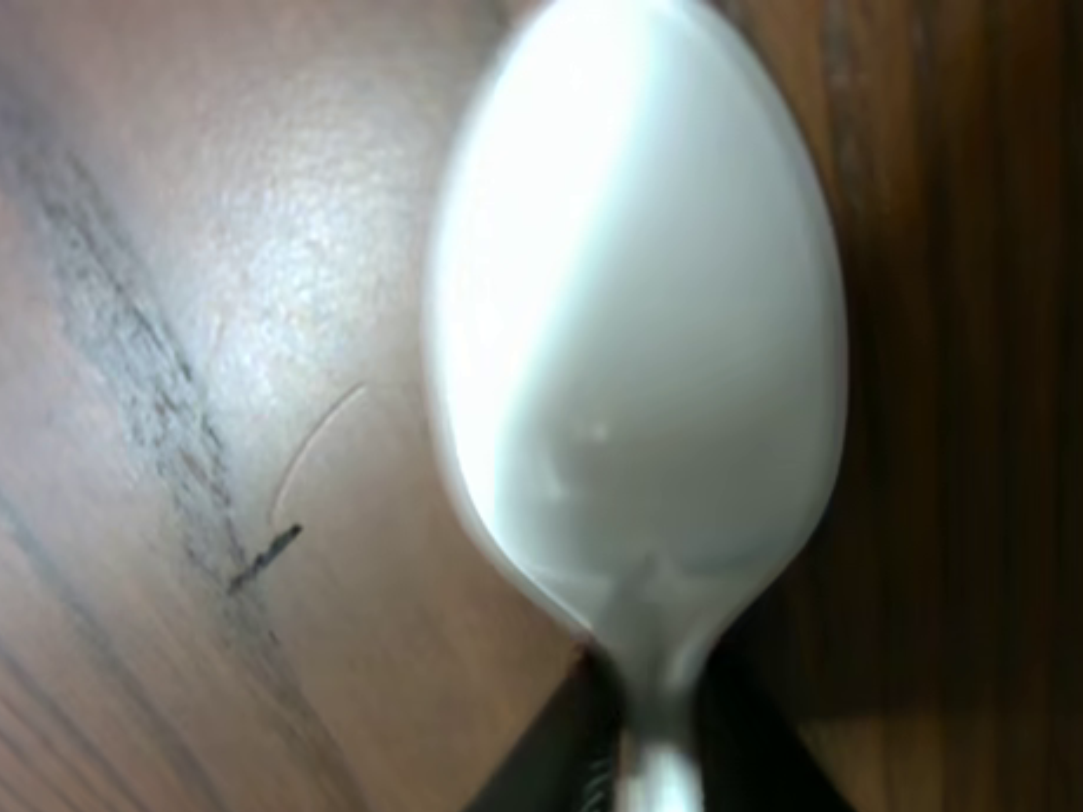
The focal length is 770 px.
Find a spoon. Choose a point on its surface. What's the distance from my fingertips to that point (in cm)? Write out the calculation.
Where the fingertips would meet: at (642, 695), depth ≈ 9.5 cm
Spoon: at (636, 297), depth ≈ 6.8 cm
Ahead = object depth - fingertip depth = 6.8 - 9.5 = -2.7 cm
Right of the fingertips ≈ 0.0 cm
Down from the fingertips ≈ -4.5 cm
Distance = √(ahead² + right² + down²) = √((-2.7)² + 0.0² + (-4.5)²) = 5.2 cm
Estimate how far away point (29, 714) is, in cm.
9.8
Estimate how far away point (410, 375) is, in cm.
7.3
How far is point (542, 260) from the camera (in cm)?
6.7
